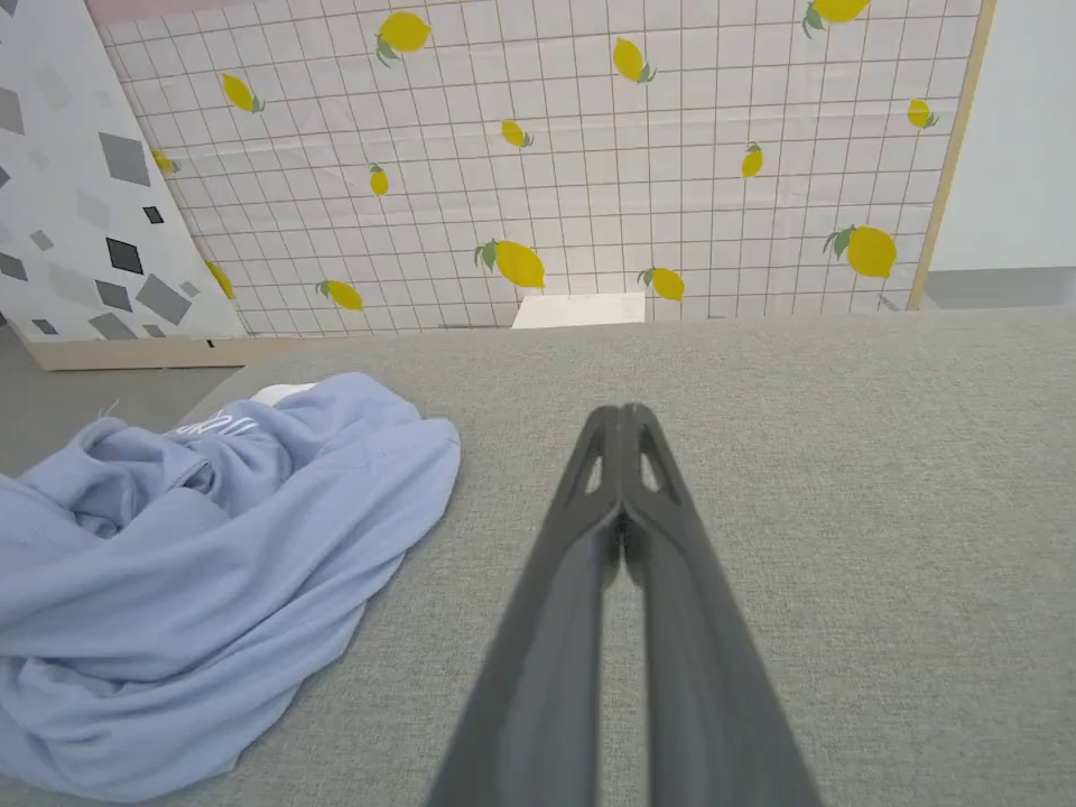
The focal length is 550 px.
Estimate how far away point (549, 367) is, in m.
0.400
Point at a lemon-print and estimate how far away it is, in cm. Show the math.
Position in the image: (520, 267)
Opposite edges: (480, 244), (543, 277)
Size in the image = sqrt((543 - 480)**2 + (277 - 244)**2) = 71 px
Actual size ~ 11.9 cm
Distance = focal length * actual size / size in the image = 550 * 11.9 / 71 = 92.2 cm
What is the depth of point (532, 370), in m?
0.396
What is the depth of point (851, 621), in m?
0.220
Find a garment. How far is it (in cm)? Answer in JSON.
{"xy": [141, 581], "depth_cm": 19.5}
